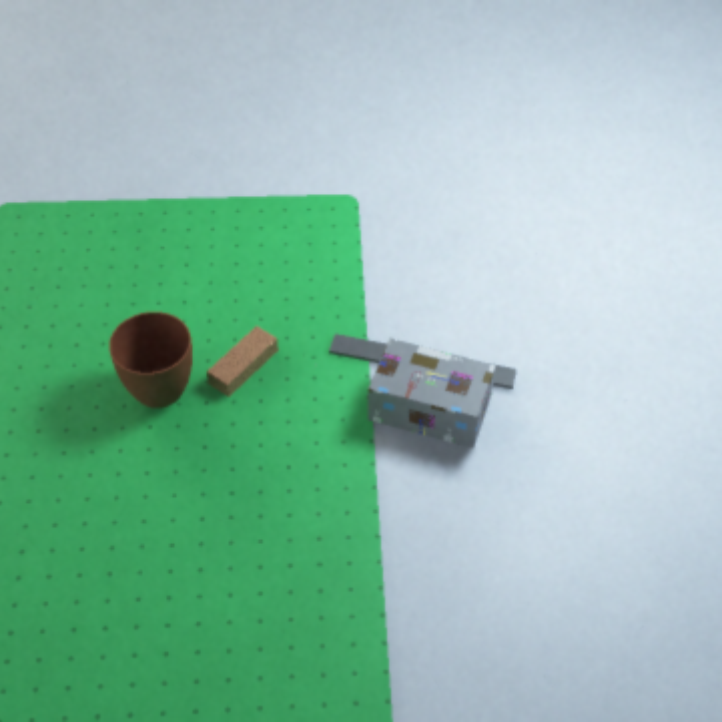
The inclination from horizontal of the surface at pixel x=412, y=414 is 90 deg.
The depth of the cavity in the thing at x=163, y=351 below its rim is 2 inches.
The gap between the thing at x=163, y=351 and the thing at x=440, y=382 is 6 inches.
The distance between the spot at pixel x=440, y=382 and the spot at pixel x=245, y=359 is 7 inches.
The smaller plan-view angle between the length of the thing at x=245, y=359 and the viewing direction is 37 deg.
